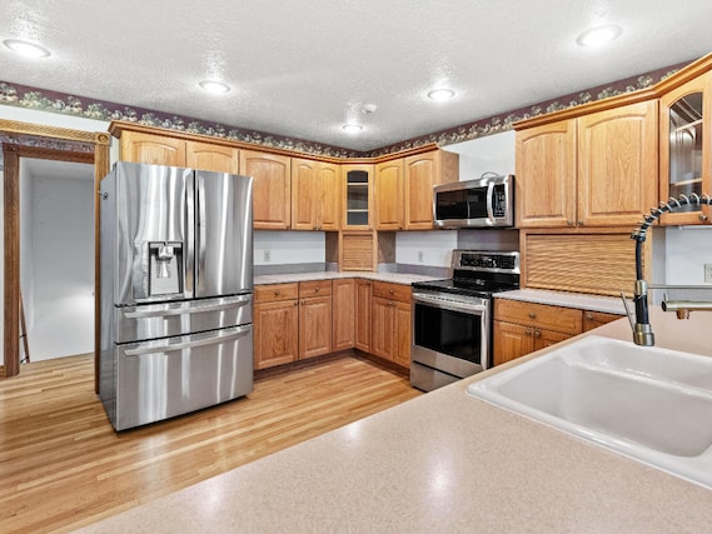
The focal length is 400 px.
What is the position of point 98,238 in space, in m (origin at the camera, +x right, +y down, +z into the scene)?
(-2.00, -0.22, 3.18)

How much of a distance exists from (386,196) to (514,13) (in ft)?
7.51

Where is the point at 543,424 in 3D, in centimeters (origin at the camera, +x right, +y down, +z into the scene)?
(38, 32, 78)

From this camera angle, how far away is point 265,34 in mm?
2170

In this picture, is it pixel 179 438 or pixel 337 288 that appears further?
pixel 337 288

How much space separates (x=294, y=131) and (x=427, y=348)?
2491 mm

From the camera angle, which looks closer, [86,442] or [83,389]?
[86,442]

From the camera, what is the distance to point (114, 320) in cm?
260

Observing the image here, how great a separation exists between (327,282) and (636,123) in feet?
8.80

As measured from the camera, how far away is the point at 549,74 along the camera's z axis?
2.60 m

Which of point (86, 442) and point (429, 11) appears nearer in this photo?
point (429, 11)

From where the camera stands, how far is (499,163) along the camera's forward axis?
3371mm

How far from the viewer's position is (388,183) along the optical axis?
4061mm

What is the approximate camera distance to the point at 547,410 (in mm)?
1167

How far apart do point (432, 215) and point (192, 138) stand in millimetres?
2145

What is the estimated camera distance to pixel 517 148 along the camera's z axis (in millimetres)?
2965

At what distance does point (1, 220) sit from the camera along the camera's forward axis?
11.7 feet

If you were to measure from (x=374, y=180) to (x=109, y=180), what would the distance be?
94.9 inches

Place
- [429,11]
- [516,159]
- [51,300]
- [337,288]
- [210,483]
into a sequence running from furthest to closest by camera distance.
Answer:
[51,300], [337,288], [516,159], [429,11], [210,483]

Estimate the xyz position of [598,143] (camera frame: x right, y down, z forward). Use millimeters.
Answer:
(1552, -791, 2487)

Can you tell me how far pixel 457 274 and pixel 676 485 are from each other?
3.10 metres

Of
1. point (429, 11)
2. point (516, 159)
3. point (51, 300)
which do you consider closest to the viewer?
point (429, 11)

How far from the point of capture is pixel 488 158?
11.4 feet
